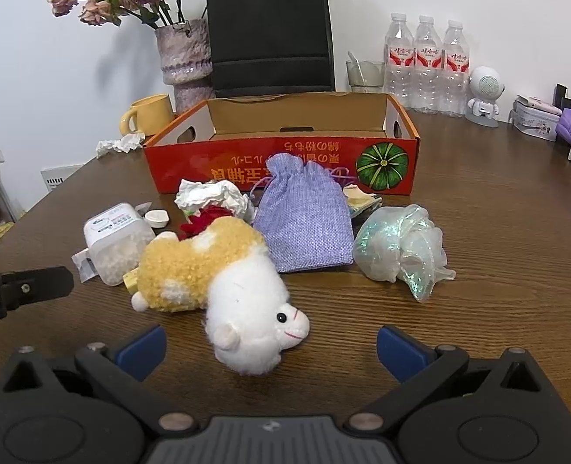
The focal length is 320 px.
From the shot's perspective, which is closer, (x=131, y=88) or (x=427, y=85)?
(x=427, y=85)

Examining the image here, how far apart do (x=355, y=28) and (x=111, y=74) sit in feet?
2.355

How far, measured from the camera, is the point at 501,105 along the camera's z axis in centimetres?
62.1

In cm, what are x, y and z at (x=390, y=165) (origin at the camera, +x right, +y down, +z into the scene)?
(11.7, -7.5, 34.3)

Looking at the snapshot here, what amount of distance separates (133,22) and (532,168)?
39.69 inches

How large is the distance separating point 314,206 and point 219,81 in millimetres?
512

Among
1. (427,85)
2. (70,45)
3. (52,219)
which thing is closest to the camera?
(52,219)

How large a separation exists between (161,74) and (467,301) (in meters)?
0.896

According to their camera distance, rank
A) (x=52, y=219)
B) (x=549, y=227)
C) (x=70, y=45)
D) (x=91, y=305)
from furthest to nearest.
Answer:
(x=70, y=45)
(x=52, y=219)
(x=549, y=227)
(x=91, y=305)

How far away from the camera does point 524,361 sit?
6.8 cm

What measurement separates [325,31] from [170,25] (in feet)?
1.107

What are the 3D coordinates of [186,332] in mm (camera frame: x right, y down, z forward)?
(-76, 77, 232)

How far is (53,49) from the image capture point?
2.530 feet

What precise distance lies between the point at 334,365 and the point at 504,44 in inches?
30.99

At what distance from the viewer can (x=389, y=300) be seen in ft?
0.800

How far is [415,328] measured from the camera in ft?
0.720

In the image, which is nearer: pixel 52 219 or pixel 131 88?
pixel 52 219

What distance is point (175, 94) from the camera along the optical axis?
2.326 feet

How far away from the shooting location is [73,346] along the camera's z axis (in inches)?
8.72

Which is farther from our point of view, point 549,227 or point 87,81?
point 87,81

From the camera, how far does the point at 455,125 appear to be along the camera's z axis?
0.583 metres

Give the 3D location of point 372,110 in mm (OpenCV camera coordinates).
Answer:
(152, -211, 521)

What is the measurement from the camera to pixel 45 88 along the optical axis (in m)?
0.869
